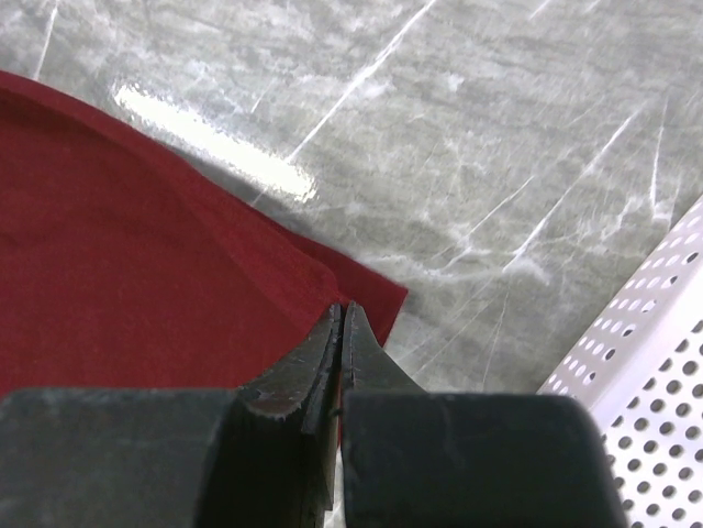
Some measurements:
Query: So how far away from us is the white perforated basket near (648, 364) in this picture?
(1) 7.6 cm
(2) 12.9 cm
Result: 2
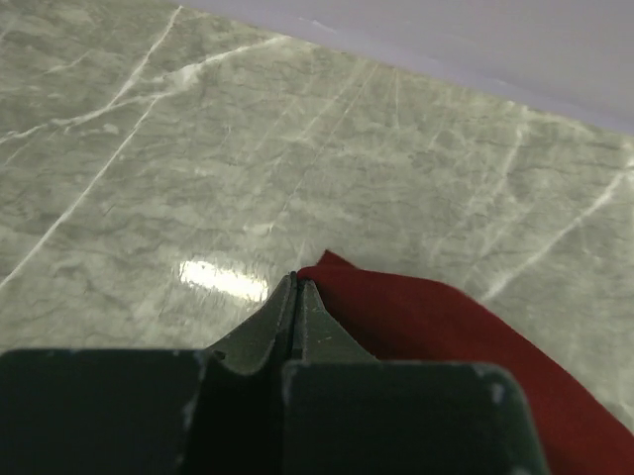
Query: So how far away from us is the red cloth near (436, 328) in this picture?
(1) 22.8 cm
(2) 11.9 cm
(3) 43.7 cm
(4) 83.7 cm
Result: 1
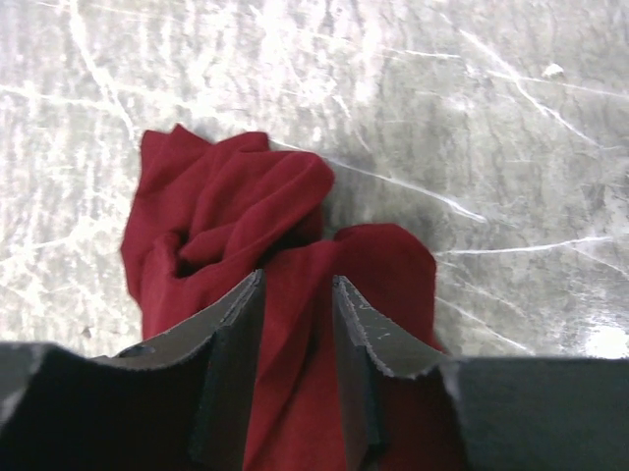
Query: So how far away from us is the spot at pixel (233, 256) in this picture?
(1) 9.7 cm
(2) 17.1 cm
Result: 2
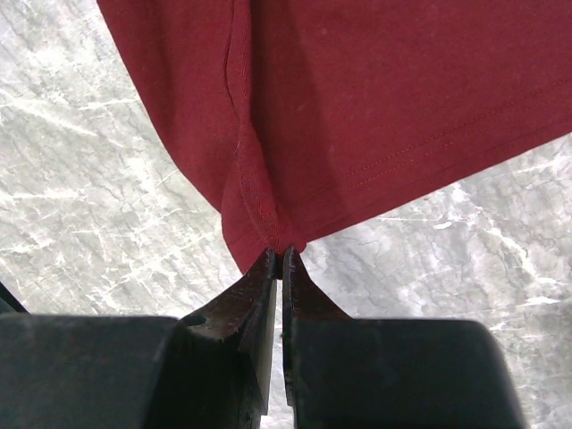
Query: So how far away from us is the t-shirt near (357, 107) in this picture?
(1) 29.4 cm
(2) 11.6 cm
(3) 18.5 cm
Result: 3
